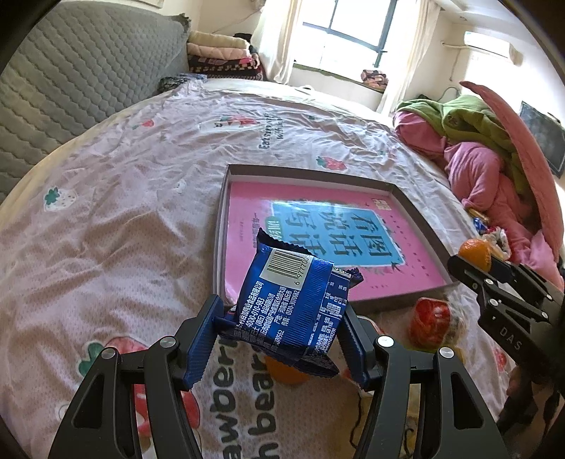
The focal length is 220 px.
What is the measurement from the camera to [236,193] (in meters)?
0.301

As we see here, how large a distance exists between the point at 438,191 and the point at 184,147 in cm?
61.0

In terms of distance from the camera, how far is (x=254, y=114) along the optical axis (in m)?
0.560

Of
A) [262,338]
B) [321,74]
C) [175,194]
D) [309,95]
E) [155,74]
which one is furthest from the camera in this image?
[321,74]

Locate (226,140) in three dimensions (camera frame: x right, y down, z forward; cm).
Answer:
(-10.9, -21.2, 41.0)

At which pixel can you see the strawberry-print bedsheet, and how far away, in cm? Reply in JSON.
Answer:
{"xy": [124, 177], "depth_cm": 26.6}

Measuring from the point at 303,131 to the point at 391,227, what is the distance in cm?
37.2

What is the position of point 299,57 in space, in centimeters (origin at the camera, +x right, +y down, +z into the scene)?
(29.3, -260.1, 222.7)

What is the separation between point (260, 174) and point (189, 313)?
23.0 cm

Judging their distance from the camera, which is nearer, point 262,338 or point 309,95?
point 262,338

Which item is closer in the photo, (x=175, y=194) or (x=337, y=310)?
(x=337, y=310)

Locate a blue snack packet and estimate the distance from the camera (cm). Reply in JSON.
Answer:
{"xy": [297, 300], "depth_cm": 9.7}

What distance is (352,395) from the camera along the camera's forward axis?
0.461 feet

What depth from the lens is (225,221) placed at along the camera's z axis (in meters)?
0.258

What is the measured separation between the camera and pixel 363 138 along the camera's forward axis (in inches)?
24.31

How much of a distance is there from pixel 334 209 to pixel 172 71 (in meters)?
1.413

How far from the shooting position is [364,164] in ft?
1.574

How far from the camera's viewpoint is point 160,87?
2.742 feet

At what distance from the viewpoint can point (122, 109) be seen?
1.932 feet
